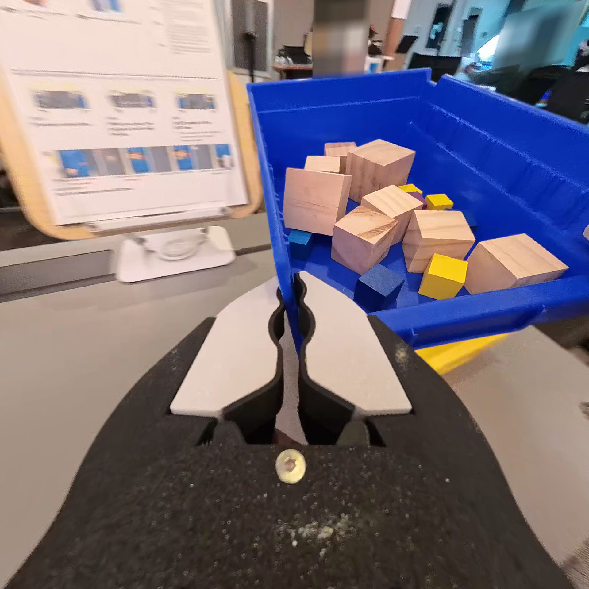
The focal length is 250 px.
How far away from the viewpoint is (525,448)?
0.981 feet

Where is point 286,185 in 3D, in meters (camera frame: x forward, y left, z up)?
(0.216, 0.007, 0.096)

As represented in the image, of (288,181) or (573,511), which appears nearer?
(288,181)

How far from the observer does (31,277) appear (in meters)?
0.47

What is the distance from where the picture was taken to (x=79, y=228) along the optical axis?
37.2cm

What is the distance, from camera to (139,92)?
36.4 centimetres

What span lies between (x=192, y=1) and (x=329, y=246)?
0.45 meters

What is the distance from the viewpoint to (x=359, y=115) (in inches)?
11.63

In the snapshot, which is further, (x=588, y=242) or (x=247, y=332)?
(x=588, y=242)

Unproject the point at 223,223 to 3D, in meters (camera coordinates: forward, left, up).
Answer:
(0.651, 0.187, 0.186)

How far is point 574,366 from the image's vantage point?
38.4cm

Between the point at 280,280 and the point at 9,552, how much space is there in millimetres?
358

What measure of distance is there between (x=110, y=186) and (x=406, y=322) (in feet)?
1.48

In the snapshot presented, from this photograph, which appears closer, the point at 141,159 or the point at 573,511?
the point at 573,511

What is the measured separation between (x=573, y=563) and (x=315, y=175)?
16.82 inches

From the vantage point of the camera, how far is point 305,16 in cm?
485.1

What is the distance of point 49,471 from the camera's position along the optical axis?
263 mm

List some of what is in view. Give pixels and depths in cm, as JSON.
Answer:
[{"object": "grey table", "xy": [79, 366], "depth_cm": 34.9}, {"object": "box", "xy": [430, 105], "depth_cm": 27.6}, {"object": "document stand", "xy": [127, 127], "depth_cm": 36.8}]
